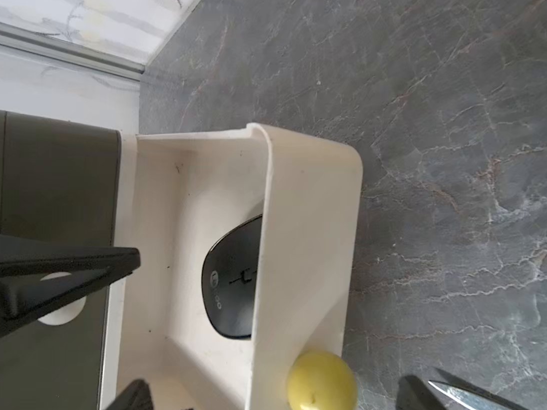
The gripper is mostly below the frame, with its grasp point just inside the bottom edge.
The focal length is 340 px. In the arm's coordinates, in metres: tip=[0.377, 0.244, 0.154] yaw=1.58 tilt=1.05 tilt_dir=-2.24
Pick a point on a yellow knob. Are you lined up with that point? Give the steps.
Yellow knob: at (321, 398)
Where the gripper would land if it went straight down: (487, 332)
Error right in the picture ≈ -0.016 m
Error up in the picture ≈ -0.012 m
Picture right, in the arm's axes = (cos(yaw), sin(yaw)) = (cos(1.58), sin(1.58)) = (-0.009, 1.000)
Picture up, in the arm's axes = (-sin(yaw), cos(yaw)) = (-1.000, -0.009)
Move = error right × picture right + error up × picture up = -0.016 × (-0.009, 1.000) + (-0.012) × (-1.000, -0.009) = (0.012, -0.016) m
Goal = tip + move = (0.377, 0.244) + (0.012, -0.016) = (0.389, 0.228) m
Length of the move = √(0.012² + (-0.016)²) = 0.02000 m
Lined up (within 0.02 m)? 0.02000 ≥ 0.02, so no
